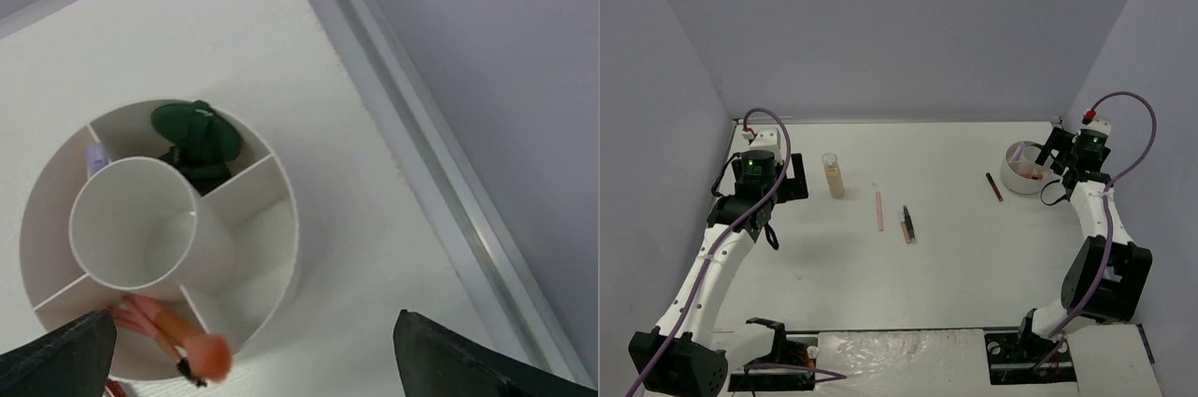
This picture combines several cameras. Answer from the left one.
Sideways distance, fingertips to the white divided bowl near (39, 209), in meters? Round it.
Left: 0.11 m
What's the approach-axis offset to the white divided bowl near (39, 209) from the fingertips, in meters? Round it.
~0.10 m
